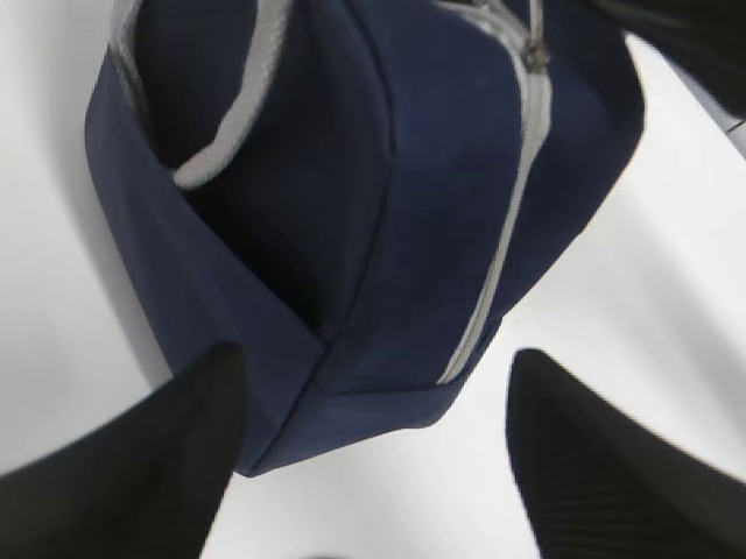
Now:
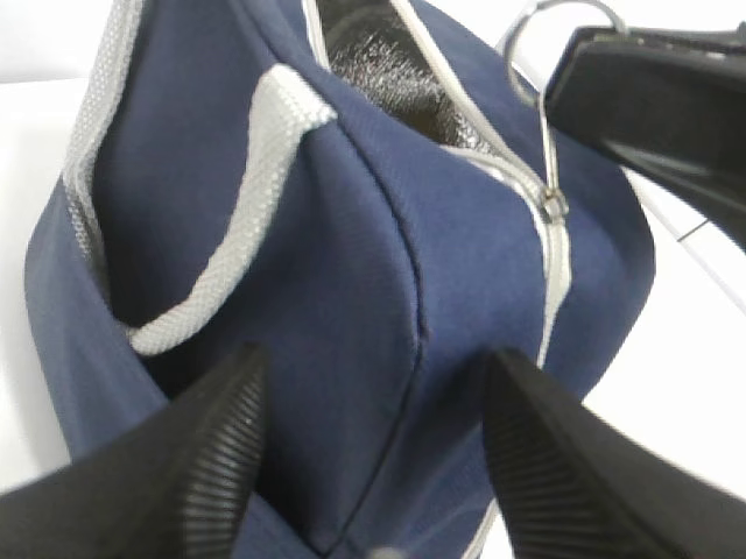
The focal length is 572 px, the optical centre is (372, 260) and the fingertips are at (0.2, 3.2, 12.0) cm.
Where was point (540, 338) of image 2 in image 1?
[515, 175]
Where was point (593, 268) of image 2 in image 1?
[576, 118]
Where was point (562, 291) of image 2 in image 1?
[540, 135]
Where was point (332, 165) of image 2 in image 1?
[324, 11]
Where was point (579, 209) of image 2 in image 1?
[570, 66]
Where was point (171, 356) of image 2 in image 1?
[206, 189]
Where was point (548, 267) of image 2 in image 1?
[526, 112]
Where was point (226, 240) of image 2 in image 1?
[243, 84]
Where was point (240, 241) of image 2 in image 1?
[253, 85]
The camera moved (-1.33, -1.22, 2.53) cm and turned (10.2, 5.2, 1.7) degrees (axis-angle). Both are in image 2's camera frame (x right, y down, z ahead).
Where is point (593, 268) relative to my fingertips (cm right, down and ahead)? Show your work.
In image 1: (576, 118)
Lens distortion: small
Without the rotation = (576, 118) rotated by (-10.2, -5.2, -1.7) degrees = (512, 220)
Shift in x = 512 - 593 = -81 px
Pixels from centre = 512 - 372 = 140 px
Depth = (focal length * move right - pixels from centre * move ahead) / shift = (572 * (-1.33) - 140 * 2.53) / (-81) = (-760.76 - 354.2) / (-81) = -1114.96 / (-81) = 13.8 cm
Right of the camera = (x - centre x) * depth / focal length = (593 - 372) * 13.8 / 572 = 5.3 cm
Down from the camera = (y - centre y) * depth / focal length = (268 - 260) * 13.8 / 572 = 0.2 cm
From the fingertips = (right, down, depth) - fingertips = (5.3, 0.2, 13.8) - (0.2, 3.2, 12.0) = (5.1, -3.0, 1.8) cm
Between the fingers? no
